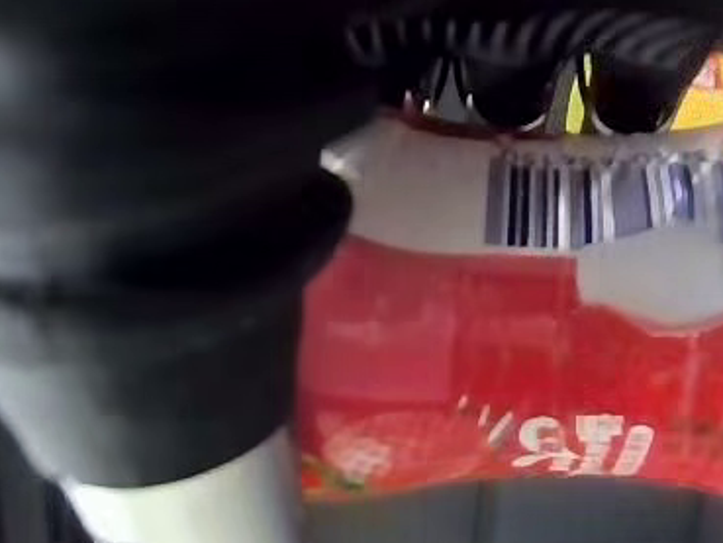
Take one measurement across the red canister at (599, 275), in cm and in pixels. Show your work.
Actual size ≈ 5.1 cm
Edges: (597, 477), (601, 139)
Size in pixels = √((601 - 597)² + (477 - 139)²) = 338 px
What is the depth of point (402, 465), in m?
0.084
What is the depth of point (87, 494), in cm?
6.7
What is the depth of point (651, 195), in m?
0.083
